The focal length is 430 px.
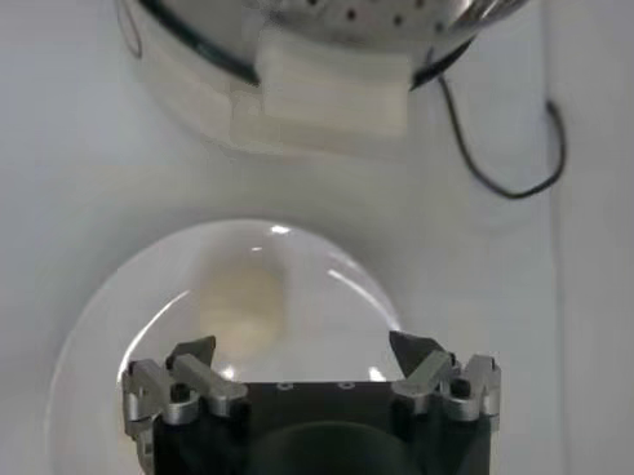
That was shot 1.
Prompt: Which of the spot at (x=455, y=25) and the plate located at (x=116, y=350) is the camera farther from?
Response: the plate located at (x=116, y=350)

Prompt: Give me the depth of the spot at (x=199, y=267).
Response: 36.2 cm

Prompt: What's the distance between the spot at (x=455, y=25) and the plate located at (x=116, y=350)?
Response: 32.6 cm

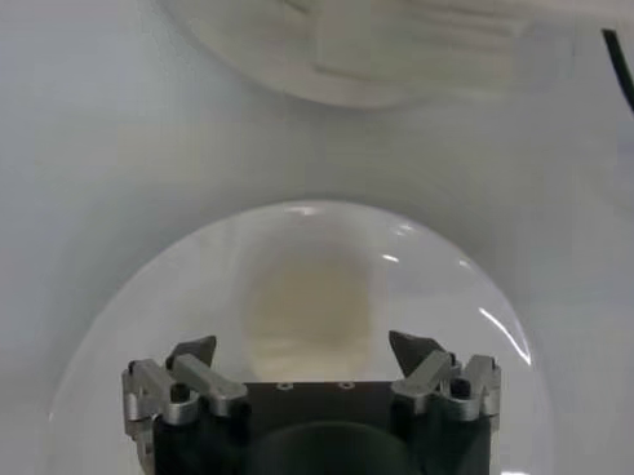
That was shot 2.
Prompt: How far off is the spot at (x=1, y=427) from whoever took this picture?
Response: 23.0 cm

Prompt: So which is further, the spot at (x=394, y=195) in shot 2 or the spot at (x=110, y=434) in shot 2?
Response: the spot at (x=394, y=195) in shot 2

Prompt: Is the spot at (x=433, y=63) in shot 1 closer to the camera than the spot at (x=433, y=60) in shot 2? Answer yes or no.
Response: yes

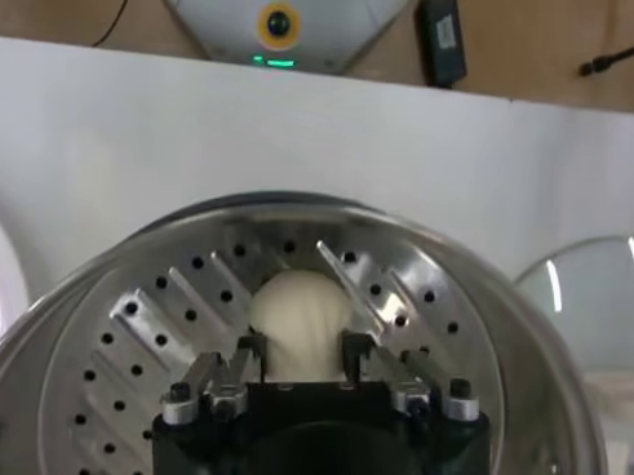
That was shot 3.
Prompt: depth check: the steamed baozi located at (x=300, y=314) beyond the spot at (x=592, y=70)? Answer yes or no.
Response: no

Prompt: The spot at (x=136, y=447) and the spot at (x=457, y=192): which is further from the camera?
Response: the spot at (x=457, y=192)

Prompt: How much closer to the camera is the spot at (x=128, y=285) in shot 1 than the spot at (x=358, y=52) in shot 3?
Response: 57.2 cm

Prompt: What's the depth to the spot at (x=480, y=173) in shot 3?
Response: 40.8 cm

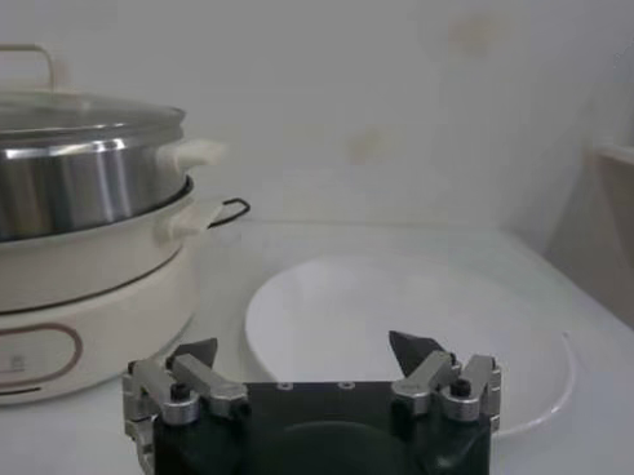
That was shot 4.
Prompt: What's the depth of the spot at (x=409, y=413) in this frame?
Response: 14.8 cm

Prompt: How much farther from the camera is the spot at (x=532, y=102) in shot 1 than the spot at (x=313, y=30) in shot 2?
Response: 24.2 cm

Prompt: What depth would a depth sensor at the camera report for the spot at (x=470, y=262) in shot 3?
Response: 17.6 cm

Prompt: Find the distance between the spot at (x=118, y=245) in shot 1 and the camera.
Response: 35.6 cm

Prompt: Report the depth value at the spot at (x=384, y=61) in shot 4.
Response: 69.7 cm

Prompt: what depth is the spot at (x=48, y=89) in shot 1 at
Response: 35.2 cm

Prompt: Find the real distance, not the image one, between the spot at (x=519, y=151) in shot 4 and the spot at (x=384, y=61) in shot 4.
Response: 28.2 cm

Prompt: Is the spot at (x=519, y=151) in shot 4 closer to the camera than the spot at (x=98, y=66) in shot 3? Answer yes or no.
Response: no

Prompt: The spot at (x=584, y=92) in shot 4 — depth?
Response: 72.4 cm

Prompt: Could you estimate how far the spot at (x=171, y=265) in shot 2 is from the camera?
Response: 23.8 cm

